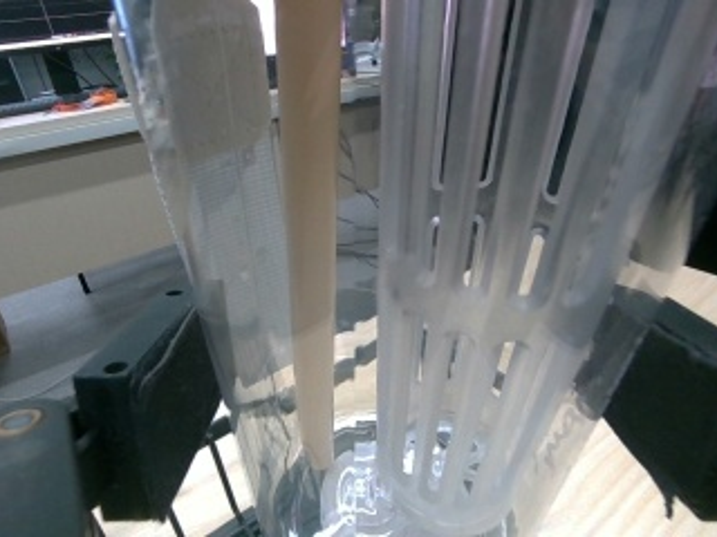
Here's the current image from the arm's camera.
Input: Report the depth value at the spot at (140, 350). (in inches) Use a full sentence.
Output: Along the camera's viewing axis, the spot at (140, 350) is 2.8 in out.
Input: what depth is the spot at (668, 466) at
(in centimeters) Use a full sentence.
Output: The depth of the spot at (668, 466) is 7.5 cm.
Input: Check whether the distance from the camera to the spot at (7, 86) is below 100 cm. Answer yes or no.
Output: no
